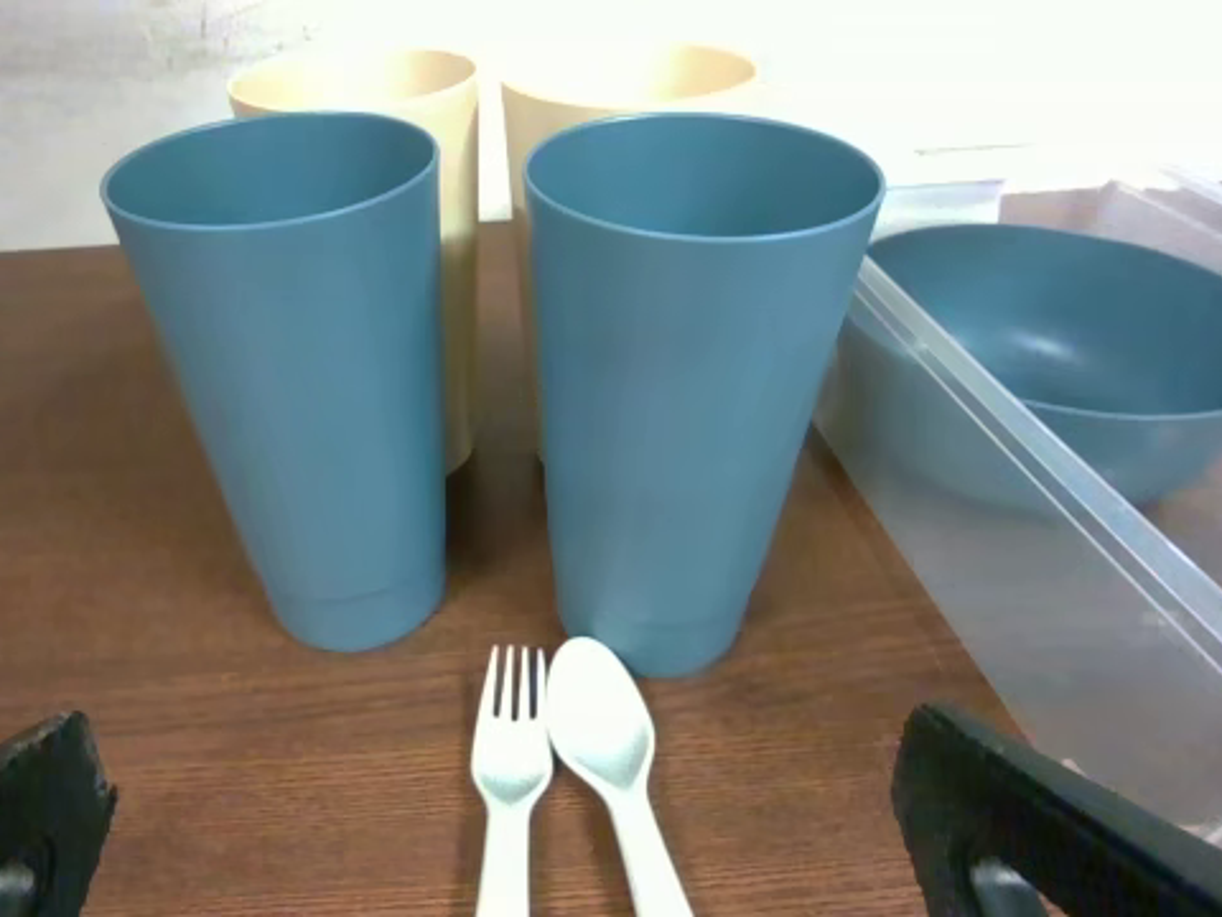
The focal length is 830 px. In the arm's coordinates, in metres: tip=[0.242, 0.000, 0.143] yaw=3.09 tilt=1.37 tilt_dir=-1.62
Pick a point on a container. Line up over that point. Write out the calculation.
Container: pixel (1118, 587)
Where the gripper would land: below the image
Error right in the image ≈ 0.153 m
Error up in the image ≈ 0.089 m
Image right, in the arm's axes = (cos(yaw), sin(yaw)) = (cos(3.09), sin(3.09)) = (-0.999, 0.052)
Image up, in the arm's axes = (-sin(yaw), cos(yaw)) = (-0.052, -0.999)
Move = error right × image right + error up × image up = 0.153 × (-0.999, 0.052) + 0.089 × (-0.052, -0.999) = (-0.157, -0.081) m
Goal = tip + move = (0.242, 0.000) + (-0.157, -0.081) = (0.085, -0.081) m
Length of the move = √((-0.157)² + (-0.081)²) = 0.177 m
Lined up before moving (within 0.02 m)? 0.177 ≥ 0.02, so no
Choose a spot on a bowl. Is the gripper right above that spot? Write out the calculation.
Bowl: pixel (1080, 334)
Where the gripper would land: below the image
Error right in the image ≈ 0.276 m
Error up in the image ≈ 0.300 m
Image right, in the arm's axes = (cos(yaw), sin(yaw)) = (cos(3.09), sin(3.09)) = (-0.999, 0.052)
Image up, in the arm's axes = (-sin(yaw), cos(yaw)) = (-0.052, -0.999)
Move = error right × image right + error up × image up = 0.276 × (-0.999, 0.052) + 0.300 × (-0.052, -0.999) = (-0.291, -0.285) m
Goal = tip + move = (0.242, 0.000) + (-0.291, -0.285) = (-0.049, -0.285) m
Length of the move = √((-0.291)² + (-0.285)²) = 0.407 m
Lined up (within 0.02 m)? 0.407 ≥ 0.02, so no
